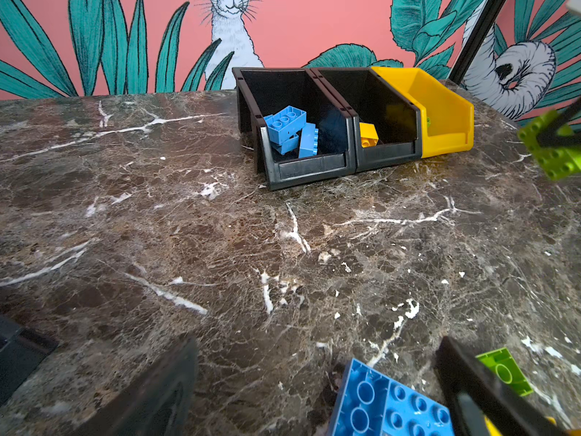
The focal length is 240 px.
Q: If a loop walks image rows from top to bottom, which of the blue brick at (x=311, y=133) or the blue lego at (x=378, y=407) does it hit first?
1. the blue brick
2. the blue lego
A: 1
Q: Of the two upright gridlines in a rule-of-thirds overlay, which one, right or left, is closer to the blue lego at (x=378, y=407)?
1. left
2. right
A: 2
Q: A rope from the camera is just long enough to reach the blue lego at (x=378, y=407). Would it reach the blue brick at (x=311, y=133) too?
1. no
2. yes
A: 1
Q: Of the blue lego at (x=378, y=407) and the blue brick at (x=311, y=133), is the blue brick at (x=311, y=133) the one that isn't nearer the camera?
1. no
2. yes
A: 2
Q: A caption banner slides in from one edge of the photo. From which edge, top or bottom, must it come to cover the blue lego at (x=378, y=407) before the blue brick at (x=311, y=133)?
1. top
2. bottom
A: 2
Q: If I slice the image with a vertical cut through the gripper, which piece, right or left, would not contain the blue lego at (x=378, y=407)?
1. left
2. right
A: 1
